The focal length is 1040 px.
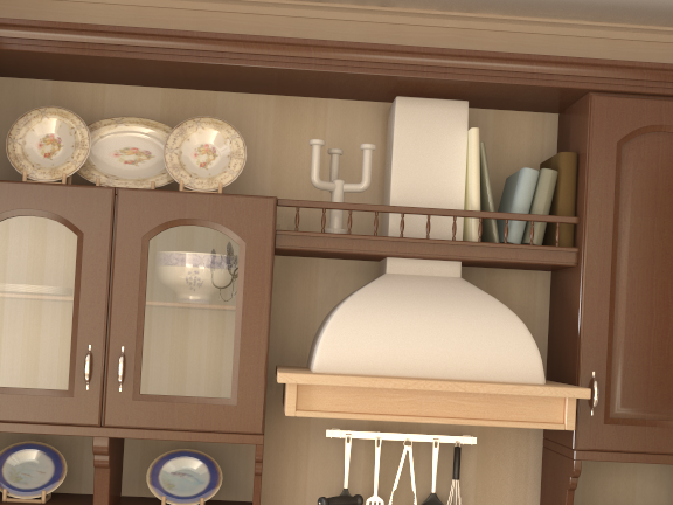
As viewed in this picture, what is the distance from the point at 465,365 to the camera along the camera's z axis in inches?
101

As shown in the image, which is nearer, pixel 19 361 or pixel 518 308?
pixel 19 361

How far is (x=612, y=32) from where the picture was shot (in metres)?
3.00

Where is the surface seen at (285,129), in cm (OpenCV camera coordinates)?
(-14, -35, 295)

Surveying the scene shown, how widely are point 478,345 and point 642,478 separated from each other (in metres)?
0.76

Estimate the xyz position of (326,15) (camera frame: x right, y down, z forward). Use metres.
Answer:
(-0.03, -0.66, 2.95)

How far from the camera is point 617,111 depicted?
270cm

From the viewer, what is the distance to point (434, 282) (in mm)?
2729

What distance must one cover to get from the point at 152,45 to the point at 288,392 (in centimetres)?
93

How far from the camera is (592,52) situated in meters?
3.00

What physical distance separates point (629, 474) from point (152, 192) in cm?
155

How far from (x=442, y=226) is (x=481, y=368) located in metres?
0.42

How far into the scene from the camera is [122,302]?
2577mm

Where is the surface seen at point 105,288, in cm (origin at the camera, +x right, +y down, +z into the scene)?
(-58, 9, 258)

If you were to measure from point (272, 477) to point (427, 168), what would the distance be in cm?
95

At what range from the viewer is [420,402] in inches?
98.5

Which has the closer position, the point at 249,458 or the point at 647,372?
the point at 647,372

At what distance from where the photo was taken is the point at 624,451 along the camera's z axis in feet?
8.68

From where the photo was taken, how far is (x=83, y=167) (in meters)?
2.74

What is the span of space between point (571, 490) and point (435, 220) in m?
0.79

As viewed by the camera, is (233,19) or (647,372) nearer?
(647,372)
